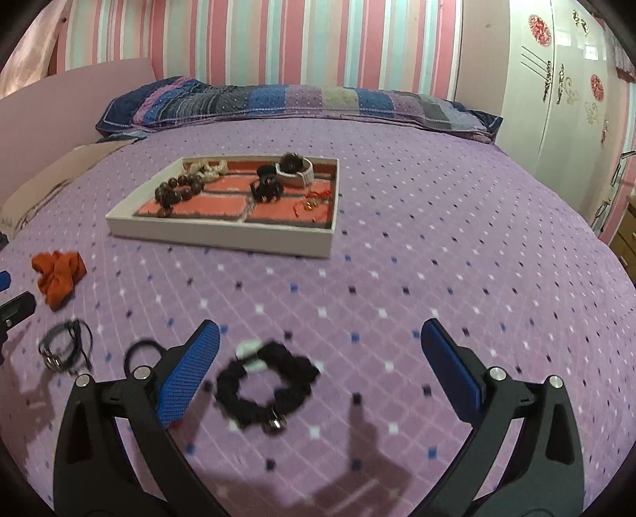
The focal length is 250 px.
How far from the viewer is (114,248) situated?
0.844 feet

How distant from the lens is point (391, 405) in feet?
0.47

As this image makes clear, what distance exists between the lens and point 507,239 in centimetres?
31.8

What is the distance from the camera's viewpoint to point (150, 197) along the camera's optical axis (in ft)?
1.19

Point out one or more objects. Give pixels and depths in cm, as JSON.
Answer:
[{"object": "black ruffled fabric scrunchie", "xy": [266, 387], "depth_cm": 15.2}, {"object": "purple dotted bedspread", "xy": [437, 278], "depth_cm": 24.7}]

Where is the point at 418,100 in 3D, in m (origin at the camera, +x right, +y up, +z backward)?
(0.528, 0.795, -1.022)

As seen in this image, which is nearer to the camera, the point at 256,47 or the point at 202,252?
the point at 202,252

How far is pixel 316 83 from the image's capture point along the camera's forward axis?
4.559 ft

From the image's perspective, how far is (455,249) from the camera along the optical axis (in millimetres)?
291

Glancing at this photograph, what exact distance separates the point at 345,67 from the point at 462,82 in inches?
33.41

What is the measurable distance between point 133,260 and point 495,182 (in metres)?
0.80

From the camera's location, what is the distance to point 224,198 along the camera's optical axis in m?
0.36

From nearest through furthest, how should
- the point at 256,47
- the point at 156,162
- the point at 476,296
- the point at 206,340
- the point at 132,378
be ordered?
the point at 132,378 < the point at 206,340 < the point at 476,296 < the point at 156,162 < the point at 256,47

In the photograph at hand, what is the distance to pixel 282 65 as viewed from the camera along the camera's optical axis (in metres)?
1.30

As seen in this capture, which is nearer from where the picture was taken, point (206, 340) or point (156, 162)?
point (206, 340)

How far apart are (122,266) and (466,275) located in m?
0.42

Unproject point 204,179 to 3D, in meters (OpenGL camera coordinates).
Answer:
(-0.205, 0.135, -0.401)

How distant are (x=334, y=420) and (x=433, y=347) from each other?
3.64 inches
